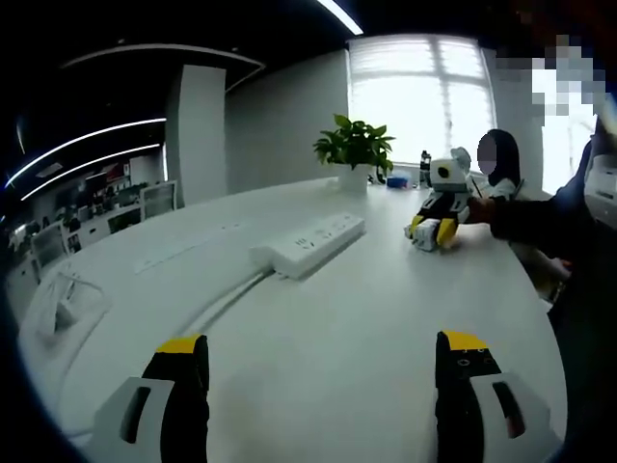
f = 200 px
Give me the direct distance from the table seen at (366, 309) to the potted plant seen at (355, 149). [inches]
30.0
Depth of the table seen at (366, 309) from the viewer in inches?
7.4
How far is the potted plant seen at (355, 149) from where the picture was taken in inches?
31.1
Depth of the point at (287, 106) from the viewer in inches?
95.5
How much more distant from the viewpoint is the point at (335, 255) than the point at (436, 271) in inches?
2.2
I want to know how far the point at (226, 314) is from the camera. [inches]
7.0
i need the depth for the point at (399, 120)
[inches]
75.4
